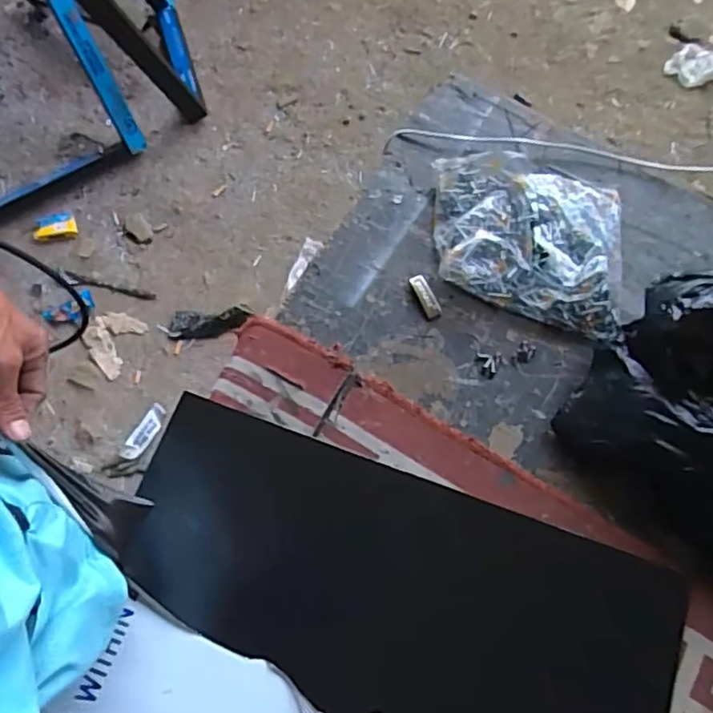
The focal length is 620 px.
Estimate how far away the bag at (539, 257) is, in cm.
60.0
